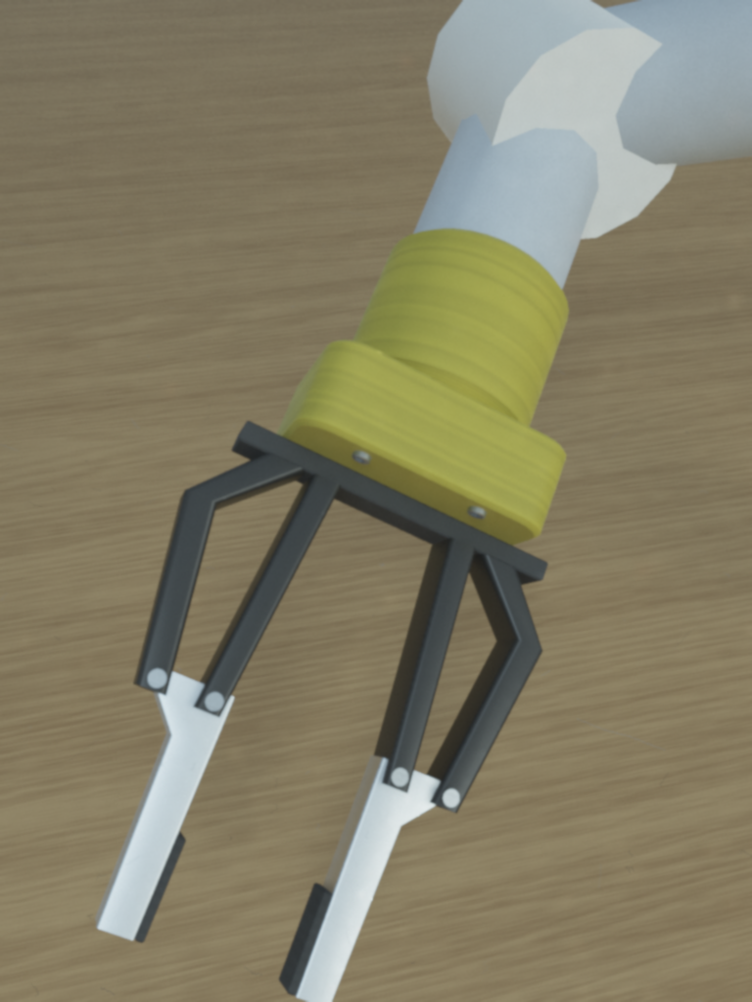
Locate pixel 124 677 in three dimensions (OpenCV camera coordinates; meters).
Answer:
(-0.110, 0.077, 0.414)

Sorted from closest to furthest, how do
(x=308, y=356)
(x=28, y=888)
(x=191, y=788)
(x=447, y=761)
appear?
1. (x=191, y=788)
2. (x=447, y=761)
3. (x=28, y=888)
4. (x=308, y=356)

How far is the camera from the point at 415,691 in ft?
0.812

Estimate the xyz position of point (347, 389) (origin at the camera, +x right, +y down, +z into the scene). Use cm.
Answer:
(-0.7, -2.8, 23.7)

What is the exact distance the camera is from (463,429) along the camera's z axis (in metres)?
0.244

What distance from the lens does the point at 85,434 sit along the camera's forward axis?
549 mm

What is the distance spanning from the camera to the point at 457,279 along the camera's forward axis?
10.01 inches

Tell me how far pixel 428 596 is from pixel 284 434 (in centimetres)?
5.9

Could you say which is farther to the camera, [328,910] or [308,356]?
[308,356]

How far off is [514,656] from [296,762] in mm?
155

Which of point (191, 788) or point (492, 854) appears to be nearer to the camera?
point (191, 788)

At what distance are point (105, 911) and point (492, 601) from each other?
0.126m

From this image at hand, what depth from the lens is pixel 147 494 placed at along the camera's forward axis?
508mm

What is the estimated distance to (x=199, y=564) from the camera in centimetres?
23.8

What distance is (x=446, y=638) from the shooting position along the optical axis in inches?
9.94

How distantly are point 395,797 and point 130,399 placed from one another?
392mm

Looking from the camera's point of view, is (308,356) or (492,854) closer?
(492,854)

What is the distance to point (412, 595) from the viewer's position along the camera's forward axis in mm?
453

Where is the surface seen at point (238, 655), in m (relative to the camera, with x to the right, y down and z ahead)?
(-0.034, 0.038, 0.236)

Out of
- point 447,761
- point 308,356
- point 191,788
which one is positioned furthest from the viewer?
point 308,356

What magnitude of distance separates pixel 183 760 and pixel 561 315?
0.520 feet

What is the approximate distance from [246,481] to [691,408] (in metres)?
0.403

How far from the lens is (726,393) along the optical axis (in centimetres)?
58.7
